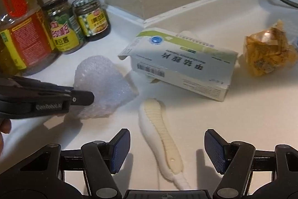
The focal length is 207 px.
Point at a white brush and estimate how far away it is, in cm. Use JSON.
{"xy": [162, 141], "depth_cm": 20.2}
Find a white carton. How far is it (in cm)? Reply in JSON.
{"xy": [181, 64], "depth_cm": 24.2}
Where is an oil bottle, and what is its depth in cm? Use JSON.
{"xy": [23, 36], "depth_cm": 34.1}
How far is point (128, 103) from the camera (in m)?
0.27
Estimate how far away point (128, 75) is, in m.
0.32
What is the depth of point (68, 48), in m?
0.42
